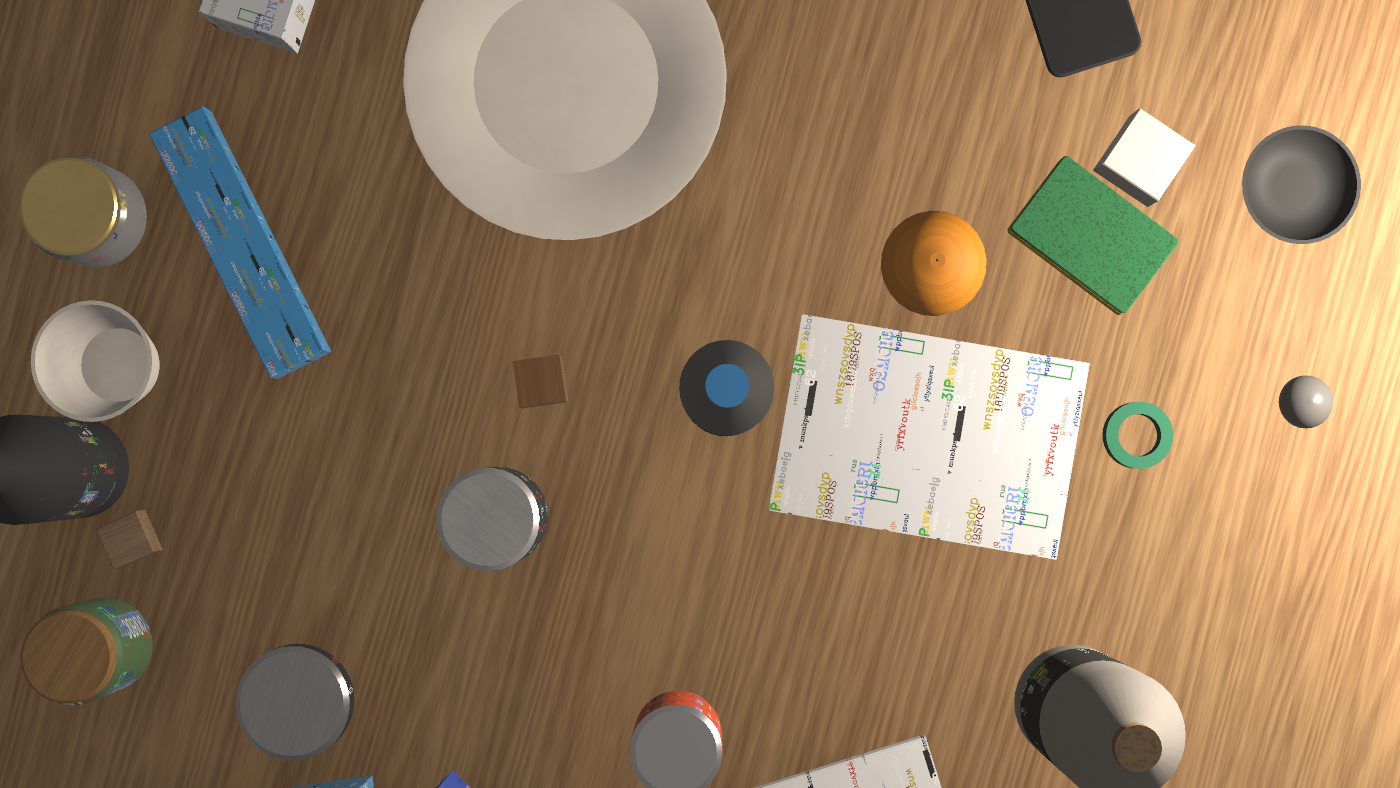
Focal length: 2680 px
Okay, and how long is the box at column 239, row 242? approx. 0.2 m
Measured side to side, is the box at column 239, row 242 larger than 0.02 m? yes
